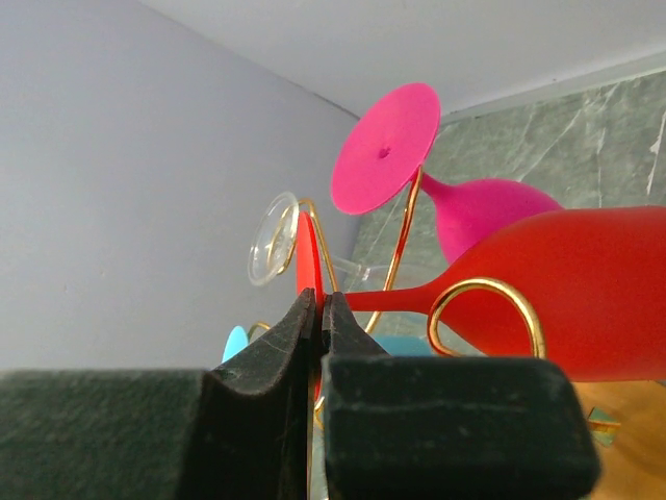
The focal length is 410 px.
Q1. farther from camera: the spot at (500, 210) or the spot at (88, 286)?
A1. The spot at (88, 286).

Q2. How far back from the lens is the spot at (136, 268)? In cm, please.
A2. 65.4 centimetres.

Q3. Seen from the camera, which is farther off, the spot at (76, 85) or the spot at (602, 397)?
A3. The spot at (76, 85).

Q4. What distance is the spot at (34, 96) from the camera at? In cm, please.
A4. 57.0 centimetres.

Q5. Give me the depth of the spot at (481, 266). In cm, please.
A5. 17.3 centimetres.

